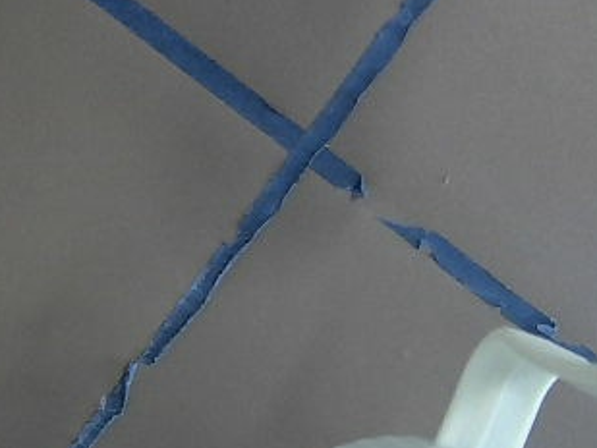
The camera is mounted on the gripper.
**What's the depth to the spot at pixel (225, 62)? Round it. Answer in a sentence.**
The photo places the spot at pixel (225, 62) at a depth of 34 centimetres.

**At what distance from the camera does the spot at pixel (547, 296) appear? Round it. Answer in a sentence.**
The spot at pixel (547, 296) has a depth from the camera of 37 centimetres.

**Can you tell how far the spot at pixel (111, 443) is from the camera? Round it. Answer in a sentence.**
The estimated depth of the spot at pixel (111, 443) from the camera is 34 centimetres.

